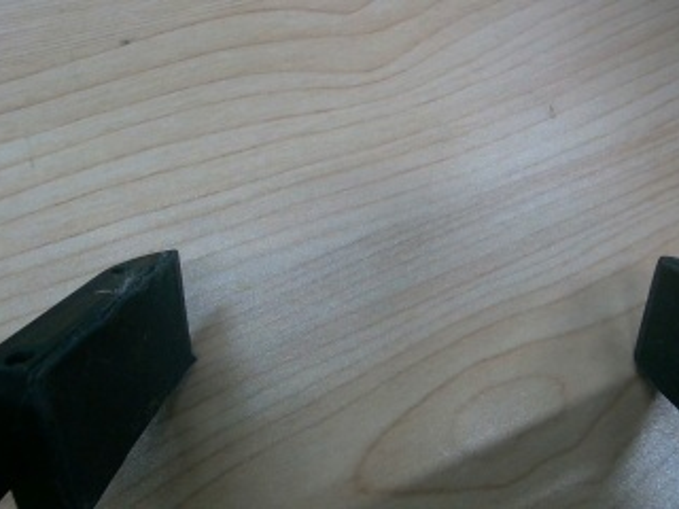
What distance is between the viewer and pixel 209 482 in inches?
3.41

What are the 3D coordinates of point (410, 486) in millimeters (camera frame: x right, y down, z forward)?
(13, 43, 84)

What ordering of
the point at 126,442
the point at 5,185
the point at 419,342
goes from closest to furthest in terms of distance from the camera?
1. the point at 126,442
2. the point at 419,342
3. the point at 5,185

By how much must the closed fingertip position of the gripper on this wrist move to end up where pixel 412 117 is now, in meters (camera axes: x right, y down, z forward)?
(0.002, -0.043, 0.009)

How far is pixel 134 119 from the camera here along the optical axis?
0.408 ft

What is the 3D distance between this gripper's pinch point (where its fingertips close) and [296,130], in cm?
4.9

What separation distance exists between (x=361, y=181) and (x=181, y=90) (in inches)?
2.27

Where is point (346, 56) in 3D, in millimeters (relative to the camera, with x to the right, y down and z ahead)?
(2, -57, 131)

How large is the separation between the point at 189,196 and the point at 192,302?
0.090ft

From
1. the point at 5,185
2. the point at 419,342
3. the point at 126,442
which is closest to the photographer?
the point at 126,442

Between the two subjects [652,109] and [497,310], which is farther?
[652,109]

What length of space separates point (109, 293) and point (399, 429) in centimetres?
5.7

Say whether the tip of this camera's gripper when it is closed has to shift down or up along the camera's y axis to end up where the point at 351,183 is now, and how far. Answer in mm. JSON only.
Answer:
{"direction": "up", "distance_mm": 24}

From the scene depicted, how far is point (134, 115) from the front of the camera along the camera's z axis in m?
0.125

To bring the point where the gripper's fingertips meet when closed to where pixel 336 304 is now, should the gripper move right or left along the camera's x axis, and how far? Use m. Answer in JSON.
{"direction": "left", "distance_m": 0.018}

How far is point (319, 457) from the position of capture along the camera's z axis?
8.8cm

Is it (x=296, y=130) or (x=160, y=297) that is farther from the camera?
(x=296, y=130)

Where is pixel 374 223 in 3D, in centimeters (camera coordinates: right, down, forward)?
(0.8, -0.7, 10.8)

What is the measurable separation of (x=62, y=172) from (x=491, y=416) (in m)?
0.116

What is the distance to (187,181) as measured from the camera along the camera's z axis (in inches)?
4.53

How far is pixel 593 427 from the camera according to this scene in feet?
0.285

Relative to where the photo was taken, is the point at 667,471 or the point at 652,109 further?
the point at 652,109

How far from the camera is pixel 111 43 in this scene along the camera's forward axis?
0.448 ft

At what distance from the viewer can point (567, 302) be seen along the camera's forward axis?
97mm

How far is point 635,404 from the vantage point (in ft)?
0.289

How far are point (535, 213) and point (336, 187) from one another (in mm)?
48
